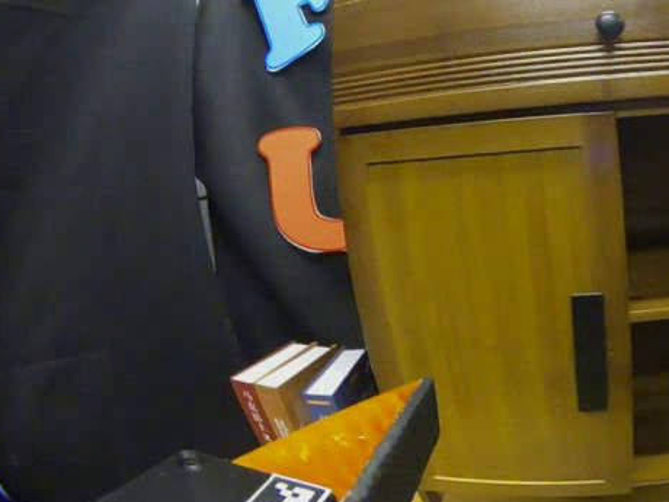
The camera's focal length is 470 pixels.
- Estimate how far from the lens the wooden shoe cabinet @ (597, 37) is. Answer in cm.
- The camera is 30.7 centimetres from the wooden shoe cabinet @ (597, 37).
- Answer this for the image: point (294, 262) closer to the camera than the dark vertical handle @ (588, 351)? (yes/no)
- No
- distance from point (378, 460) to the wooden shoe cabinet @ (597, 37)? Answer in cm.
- Roughly 39.0 centimetres in a straight line.
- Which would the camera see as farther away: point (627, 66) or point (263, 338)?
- Point (263, 338) is more distant.
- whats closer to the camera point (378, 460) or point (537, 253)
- Looks like point (378, 460).
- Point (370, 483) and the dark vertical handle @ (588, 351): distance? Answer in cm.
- roughly 33.9 centimetres
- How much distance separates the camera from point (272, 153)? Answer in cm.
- The camera is 100.6 centimetres from point (272, 153).
